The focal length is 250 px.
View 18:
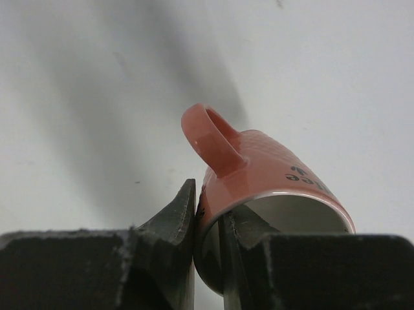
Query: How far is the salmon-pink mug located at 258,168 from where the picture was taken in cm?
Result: ~11.0cm
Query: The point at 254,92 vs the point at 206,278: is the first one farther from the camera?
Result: yep
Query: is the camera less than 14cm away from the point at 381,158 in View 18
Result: nope
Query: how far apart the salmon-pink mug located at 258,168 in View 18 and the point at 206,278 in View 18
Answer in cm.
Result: ~5.5cm
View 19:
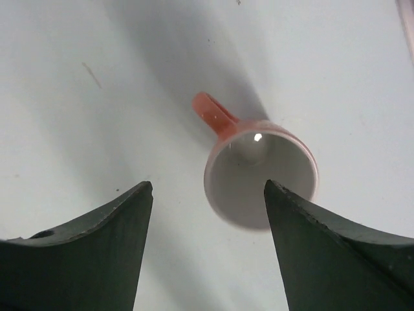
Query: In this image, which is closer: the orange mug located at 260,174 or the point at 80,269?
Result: the point at 80,269
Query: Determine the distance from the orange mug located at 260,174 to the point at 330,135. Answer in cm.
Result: ~7.4cm
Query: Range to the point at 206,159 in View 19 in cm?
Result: ~24.5cm
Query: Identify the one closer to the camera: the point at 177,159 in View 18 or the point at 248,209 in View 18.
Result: the point at 248,209 in View 18
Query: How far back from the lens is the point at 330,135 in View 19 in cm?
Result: ~23.0cm
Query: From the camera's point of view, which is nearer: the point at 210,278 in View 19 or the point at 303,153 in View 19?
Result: the point at 303,153 in View 19
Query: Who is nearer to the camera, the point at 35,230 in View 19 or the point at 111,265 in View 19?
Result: the point at 111,265 in View 19
